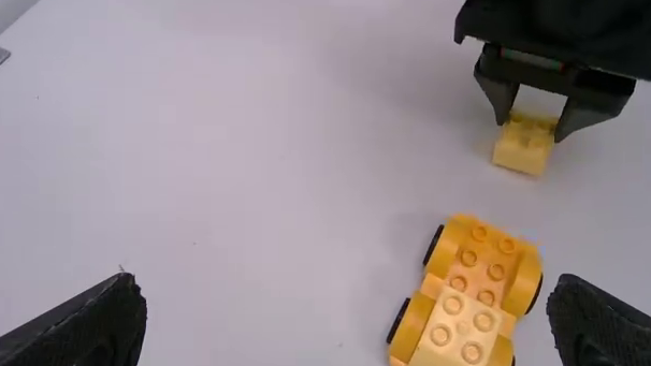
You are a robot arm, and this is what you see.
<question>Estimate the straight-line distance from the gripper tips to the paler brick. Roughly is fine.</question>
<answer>~13 centimeters</answer>
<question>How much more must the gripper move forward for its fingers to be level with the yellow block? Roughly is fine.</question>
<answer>~17 centimeters</answer>
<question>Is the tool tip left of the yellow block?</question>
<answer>yes</answer>
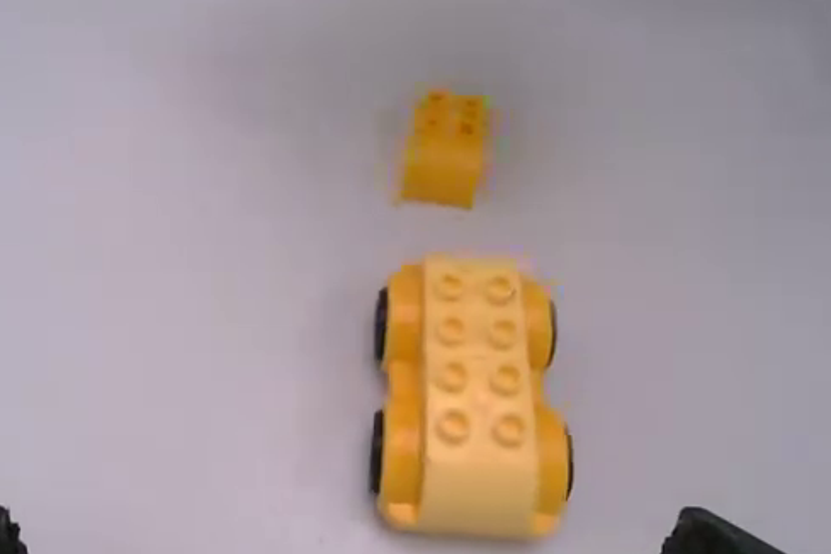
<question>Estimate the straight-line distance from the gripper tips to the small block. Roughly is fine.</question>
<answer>~21 centimeters</answer>
